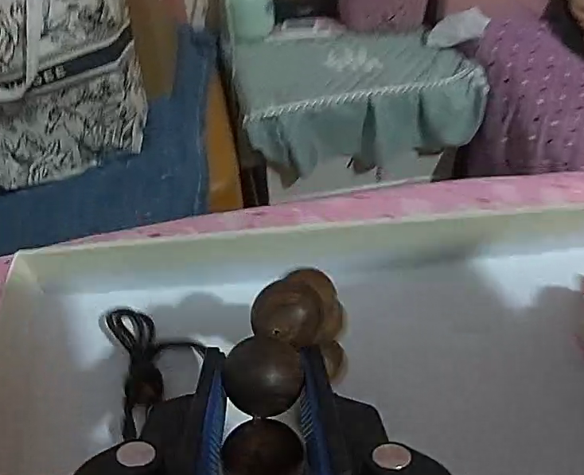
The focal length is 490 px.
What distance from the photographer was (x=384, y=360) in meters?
0.199

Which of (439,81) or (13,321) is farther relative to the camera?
(439,81)

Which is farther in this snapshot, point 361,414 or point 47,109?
point 47,109

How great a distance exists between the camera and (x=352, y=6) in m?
0.945

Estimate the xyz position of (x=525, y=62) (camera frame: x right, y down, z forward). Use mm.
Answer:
(443, -328, 813)

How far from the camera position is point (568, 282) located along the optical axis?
220 mm

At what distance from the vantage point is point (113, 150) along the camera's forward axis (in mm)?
682

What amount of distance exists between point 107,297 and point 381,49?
0.865 metres

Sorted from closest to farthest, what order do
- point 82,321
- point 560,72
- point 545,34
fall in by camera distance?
point 82,321, point 560,72, point 545,34

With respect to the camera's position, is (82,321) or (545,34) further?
(545,34)

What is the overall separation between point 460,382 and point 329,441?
0.132 meters

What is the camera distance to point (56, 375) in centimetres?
19.3

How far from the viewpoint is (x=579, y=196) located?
0.240m

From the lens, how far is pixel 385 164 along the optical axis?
955 millimetres

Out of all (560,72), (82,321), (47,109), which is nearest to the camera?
(82,321)

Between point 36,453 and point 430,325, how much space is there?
17.8cm

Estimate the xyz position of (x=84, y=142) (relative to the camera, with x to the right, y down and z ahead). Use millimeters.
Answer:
(-299, -139, 663)

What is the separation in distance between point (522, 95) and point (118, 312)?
807 mm

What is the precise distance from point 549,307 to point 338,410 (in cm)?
16.5

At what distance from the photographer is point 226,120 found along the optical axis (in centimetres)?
86.0

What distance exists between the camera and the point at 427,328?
0.208 meters

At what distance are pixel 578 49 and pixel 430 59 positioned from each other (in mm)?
338

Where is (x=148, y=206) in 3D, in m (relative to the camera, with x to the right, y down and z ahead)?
(-0.193, -0.042, 0.643)
